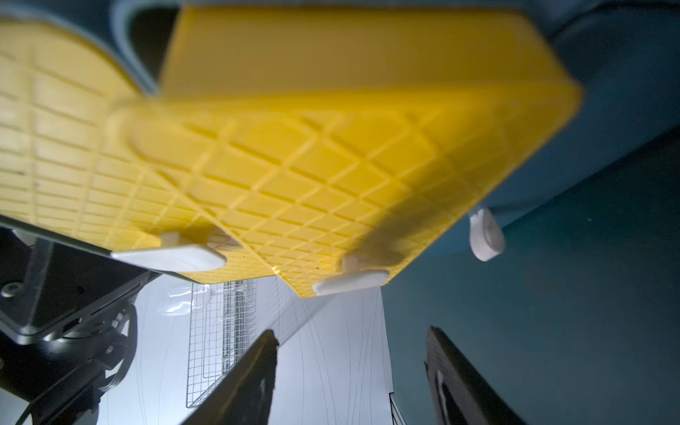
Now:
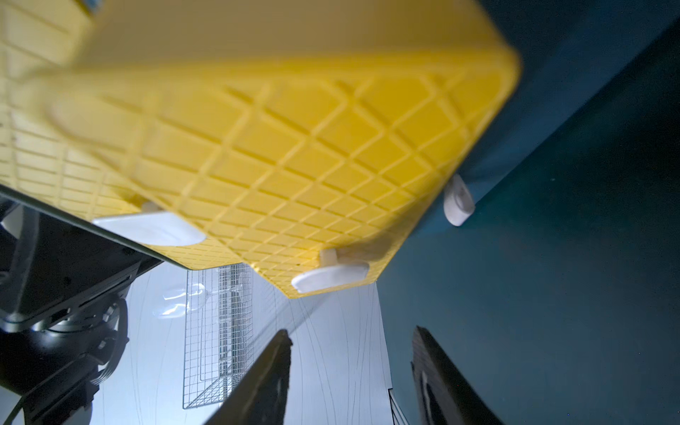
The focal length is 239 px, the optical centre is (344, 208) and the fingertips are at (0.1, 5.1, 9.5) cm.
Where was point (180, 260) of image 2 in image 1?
[193, 277]
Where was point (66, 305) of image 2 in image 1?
[78, 315]
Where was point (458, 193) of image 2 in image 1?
[485, 228]
